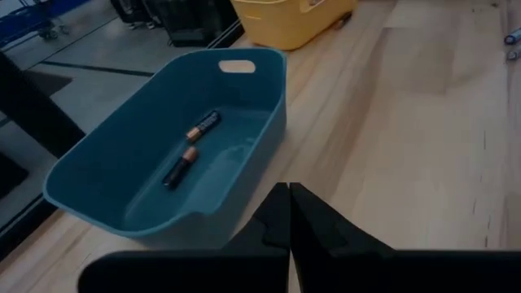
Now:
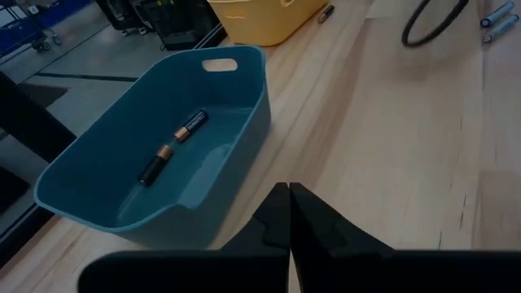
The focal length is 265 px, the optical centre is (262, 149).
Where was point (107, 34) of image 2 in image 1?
[114, 26]
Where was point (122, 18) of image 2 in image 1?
[130, 11]
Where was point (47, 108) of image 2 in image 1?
[51, 97]
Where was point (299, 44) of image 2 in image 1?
[316, 49]
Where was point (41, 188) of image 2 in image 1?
[50, 184]
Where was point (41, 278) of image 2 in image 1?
[42, 275]
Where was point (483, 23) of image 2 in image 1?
[507, 40]
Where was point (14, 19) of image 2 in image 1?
[22, 5]
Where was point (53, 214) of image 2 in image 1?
[56, 208]
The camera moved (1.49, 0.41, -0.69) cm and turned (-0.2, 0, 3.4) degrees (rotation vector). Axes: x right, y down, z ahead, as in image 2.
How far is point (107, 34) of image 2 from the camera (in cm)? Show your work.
Same point in image 1: (114, 26)
Lens distortion: small
Corrected for the turn = (114, 26) rotated by (0.2, 0, -3.4) degrees = (107, 34)
Parallax in x = 107 - 107 = 0 px, too small to triangulate
Estimated depth ≈ 394.8 cm
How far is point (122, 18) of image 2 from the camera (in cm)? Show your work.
Same point in image 1: (130, 11)
Lens distortion: small
Corrected for the turn = (130, 11) rotated by (0.2, 0, -3.4) degrees = (122, 18)
Parallax in x = 122 - 122 = 0 px, too small to triangulate
Estimated depth ≈ 348.7 cm
